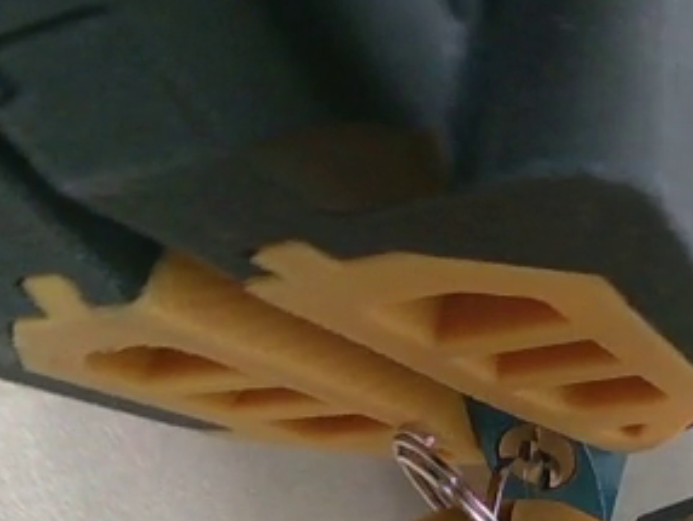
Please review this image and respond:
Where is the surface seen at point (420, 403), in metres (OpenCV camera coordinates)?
(0.007, 0.013, 0.086)

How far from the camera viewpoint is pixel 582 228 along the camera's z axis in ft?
0.155

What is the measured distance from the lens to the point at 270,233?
5.0 cm

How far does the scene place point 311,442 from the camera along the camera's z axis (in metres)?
0.094

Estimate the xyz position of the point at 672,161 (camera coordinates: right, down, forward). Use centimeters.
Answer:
(1.6, -0.5, 4.6)

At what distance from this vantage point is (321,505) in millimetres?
184

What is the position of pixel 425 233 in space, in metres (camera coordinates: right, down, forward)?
(0.004, -0.001, 0.048)

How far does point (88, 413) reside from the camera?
176 millimetres

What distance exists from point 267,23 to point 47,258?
28 mm

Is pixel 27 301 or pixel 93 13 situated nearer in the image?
pixel 93 13

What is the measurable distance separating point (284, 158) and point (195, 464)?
14.4cm

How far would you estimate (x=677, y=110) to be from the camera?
4.8 cm

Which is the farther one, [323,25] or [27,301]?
[27,301]

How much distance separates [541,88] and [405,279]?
1.4 cm

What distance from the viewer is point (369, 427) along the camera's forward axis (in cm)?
9.2

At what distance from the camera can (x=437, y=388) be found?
88 mm

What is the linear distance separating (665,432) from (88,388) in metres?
0.049

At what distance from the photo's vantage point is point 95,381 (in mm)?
78

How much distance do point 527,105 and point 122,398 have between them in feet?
0.168
